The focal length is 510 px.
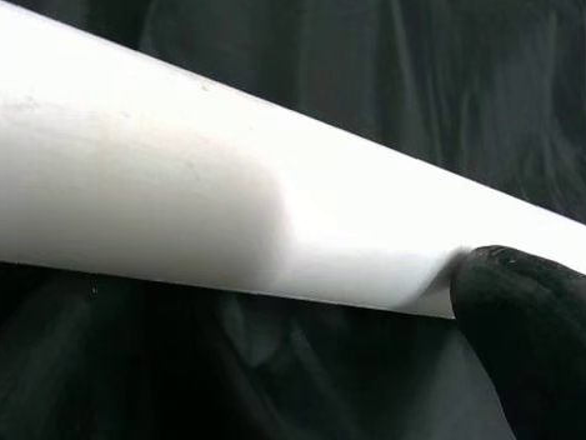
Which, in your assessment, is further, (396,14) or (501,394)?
(396,14)

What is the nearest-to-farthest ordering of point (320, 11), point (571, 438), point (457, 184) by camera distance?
point (571, 438), point (457, 184), point (320, 11)

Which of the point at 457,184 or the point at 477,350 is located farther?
the point at 457,184

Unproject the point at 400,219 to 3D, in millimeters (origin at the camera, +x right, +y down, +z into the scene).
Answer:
(18, 0, 86)

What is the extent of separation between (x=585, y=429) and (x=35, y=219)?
7.1cm

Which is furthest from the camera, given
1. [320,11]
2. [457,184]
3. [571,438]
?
[320,11]

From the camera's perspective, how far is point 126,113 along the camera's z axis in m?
0.067

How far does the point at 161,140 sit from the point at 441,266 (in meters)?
0.054

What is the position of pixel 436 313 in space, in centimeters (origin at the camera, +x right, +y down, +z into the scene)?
(2.8, 1.8, 9.9)

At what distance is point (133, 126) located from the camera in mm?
67

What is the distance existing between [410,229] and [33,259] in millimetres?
58

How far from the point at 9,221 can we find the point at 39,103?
1.5cm

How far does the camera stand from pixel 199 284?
0.074m

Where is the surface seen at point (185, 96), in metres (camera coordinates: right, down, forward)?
(-0.015, -0.017, 0.071)

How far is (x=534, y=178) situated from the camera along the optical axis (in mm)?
215

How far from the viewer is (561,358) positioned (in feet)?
0.214

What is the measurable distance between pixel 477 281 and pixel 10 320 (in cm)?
6.9

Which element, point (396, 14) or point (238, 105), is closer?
point (238, 105)

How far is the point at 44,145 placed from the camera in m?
0.061

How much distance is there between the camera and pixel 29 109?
6.0cm

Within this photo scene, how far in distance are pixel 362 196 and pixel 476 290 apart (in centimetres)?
2.3

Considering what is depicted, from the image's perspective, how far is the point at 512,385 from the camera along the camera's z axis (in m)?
0.072

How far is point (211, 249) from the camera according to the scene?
0.239ft
